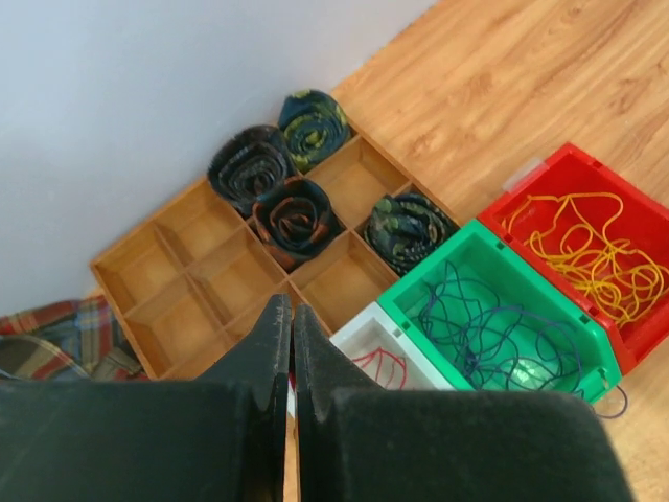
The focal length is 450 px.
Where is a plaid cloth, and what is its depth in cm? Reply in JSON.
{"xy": [295, 219], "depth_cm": 49.7}
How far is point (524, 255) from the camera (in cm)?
39.6
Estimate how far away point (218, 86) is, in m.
0.480
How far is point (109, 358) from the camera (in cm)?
48.4
